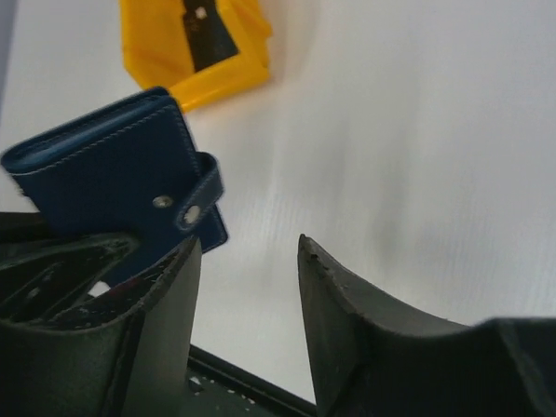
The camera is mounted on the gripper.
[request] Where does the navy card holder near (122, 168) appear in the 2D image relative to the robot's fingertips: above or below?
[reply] Above.
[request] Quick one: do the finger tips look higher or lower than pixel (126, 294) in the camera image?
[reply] Higher.
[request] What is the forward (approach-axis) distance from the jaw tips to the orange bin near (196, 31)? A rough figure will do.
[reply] ~30 centimeters.
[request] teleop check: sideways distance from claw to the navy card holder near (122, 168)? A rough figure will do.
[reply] Left: 6 centimeters.
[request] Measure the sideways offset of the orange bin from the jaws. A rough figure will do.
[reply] Left: 6 centimeters.
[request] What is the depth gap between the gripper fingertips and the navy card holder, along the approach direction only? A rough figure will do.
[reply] ~3 centimeters.
